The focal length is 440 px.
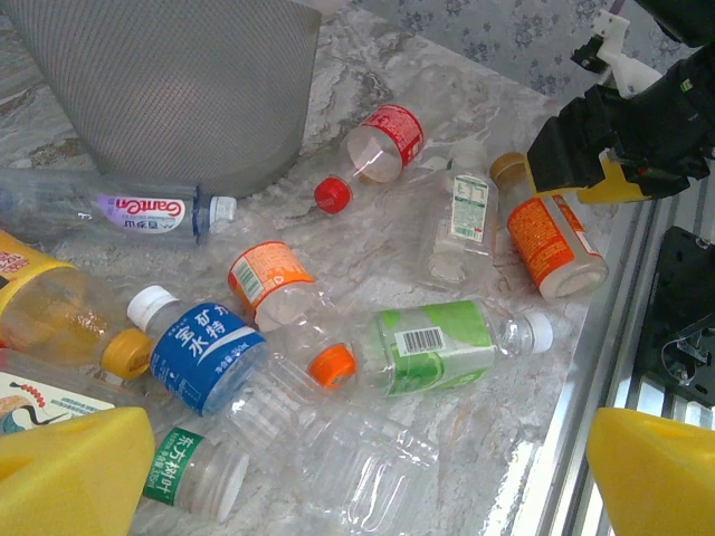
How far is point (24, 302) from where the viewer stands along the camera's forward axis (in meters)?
0.27

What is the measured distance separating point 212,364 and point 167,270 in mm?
134

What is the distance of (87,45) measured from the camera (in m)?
0.27

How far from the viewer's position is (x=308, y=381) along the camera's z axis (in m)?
0.28

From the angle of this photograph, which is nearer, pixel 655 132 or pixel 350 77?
pixel 655 132

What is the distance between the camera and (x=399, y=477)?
30.2 cm

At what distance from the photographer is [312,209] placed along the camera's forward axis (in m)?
0.42

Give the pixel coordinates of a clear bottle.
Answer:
[113, 211]

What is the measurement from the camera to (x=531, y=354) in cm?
34.0

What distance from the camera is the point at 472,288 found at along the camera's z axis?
40.1cm

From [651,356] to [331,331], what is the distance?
28.8cm

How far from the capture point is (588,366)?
37.8 centimetres

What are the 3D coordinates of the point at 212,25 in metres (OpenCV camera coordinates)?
(-0.091, -0.148, 0.263)

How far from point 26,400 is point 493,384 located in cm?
31.2

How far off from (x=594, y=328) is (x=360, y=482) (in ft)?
0.84

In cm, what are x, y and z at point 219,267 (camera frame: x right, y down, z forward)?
(-12.1, -0.1, 36.9)

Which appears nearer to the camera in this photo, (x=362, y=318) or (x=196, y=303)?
(x=362, y=318)

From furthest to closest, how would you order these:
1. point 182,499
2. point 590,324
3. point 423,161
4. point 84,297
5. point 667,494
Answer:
point 423,161 > point 590,324 > point 84,297 > point 182,499 > point 667,494
